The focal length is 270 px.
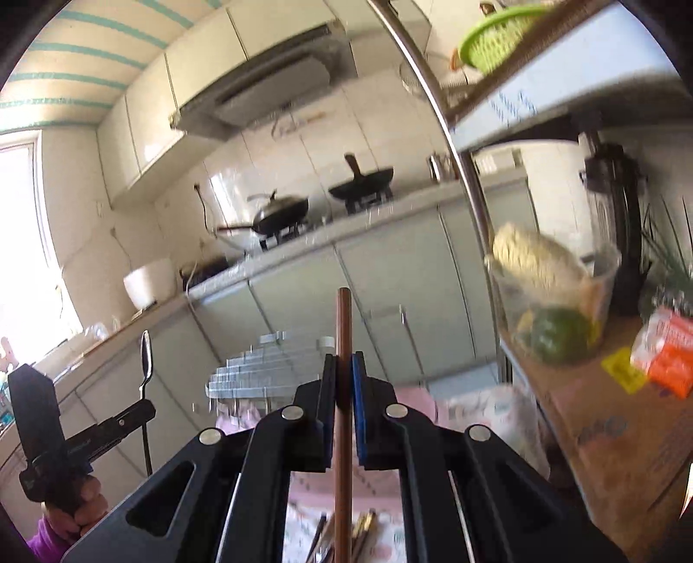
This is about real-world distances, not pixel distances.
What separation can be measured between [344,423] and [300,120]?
5.222 ft

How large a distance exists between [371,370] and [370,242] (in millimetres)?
543

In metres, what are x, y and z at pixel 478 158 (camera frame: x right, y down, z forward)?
(0.529, -0.544, 0.861)

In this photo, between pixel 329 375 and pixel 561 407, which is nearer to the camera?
pixel 329 375

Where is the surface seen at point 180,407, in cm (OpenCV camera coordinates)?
(-68.6, 46.8, 88.1)

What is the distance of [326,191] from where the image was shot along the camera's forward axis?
1411 millimetres

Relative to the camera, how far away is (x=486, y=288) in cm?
91.8

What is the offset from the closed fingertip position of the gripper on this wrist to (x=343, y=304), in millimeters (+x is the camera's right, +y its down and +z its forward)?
(-2, -32, 4)

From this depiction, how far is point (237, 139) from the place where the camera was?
1341mm

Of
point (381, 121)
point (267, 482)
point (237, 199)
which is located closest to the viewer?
point (267, 482)

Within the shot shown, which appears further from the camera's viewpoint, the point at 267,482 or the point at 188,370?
the point at 188,370

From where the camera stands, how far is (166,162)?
1135 millimetres

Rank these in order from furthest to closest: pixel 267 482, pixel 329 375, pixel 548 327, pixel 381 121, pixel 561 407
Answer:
pixel 381 121
pixel 548 327
pixel 561 407
pixel 329 375
pixel 267 482

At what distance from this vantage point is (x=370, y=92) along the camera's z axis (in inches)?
45.84

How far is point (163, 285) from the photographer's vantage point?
1144mm

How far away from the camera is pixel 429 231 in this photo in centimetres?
87.8

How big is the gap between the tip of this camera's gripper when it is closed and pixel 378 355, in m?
0.99

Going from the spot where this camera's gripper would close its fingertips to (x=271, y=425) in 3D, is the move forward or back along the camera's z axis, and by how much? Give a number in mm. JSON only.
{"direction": "back", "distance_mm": 58}

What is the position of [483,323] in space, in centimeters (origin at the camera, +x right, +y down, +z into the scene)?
(55.7, 11.3, 97.0)

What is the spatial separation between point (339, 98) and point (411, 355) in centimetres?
139.7

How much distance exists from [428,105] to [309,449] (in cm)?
160.6

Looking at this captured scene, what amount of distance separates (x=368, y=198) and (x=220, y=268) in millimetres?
889

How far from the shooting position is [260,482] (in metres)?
0.05

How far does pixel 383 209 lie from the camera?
34.19 inches

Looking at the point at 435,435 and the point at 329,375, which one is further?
the point at 329,375

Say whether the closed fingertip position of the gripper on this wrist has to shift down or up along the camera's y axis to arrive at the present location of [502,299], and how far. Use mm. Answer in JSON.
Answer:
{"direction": "up", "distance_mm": 28}

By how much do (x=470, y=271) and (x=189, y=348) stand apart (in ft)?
4.04
